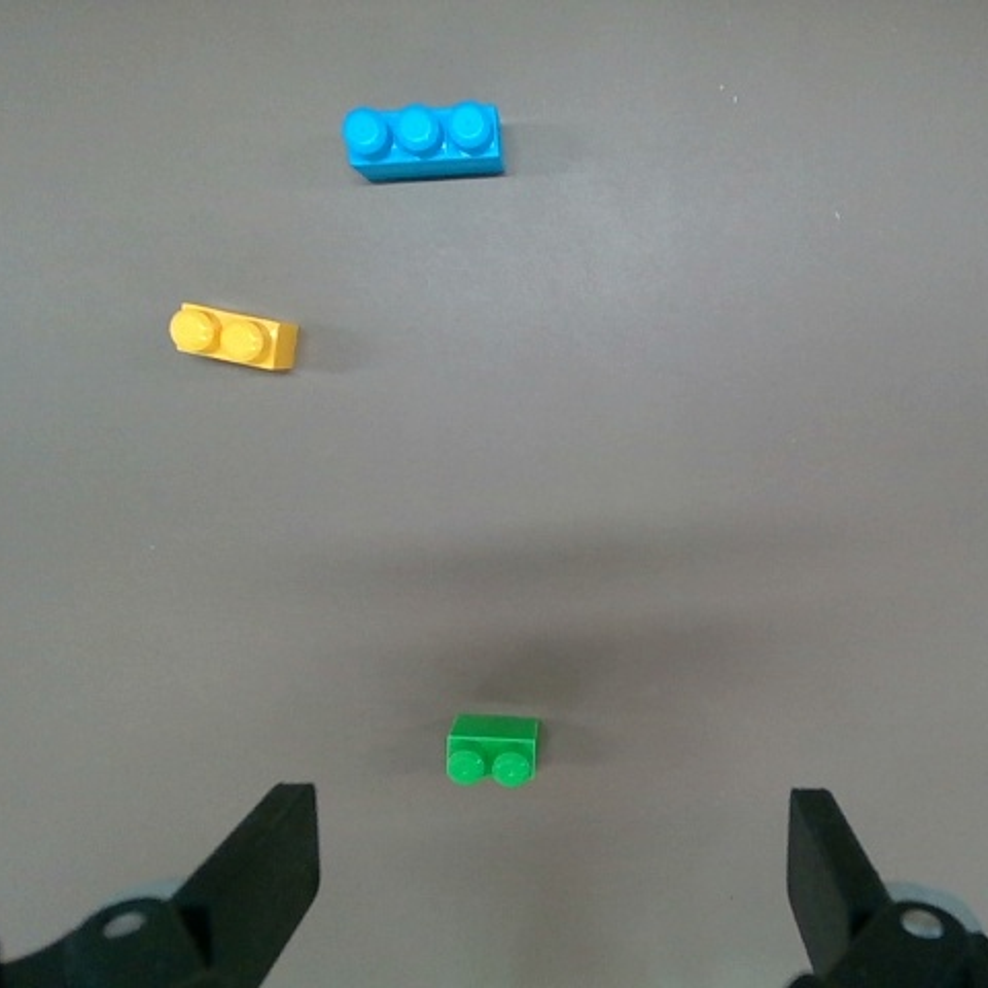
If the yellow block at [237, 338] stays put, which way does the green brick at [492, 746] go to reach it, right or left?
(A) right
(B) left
B
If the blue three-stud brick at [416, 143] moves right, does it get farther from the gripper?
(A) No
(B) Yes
A
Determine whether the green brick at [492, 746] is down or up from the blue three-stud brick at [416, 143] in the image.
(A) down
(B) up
A
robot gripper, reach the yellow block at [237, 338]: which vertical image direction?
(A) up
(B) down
A
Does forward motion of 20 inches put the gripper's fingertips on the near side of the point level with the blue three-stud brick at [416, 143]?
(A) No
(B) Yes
A
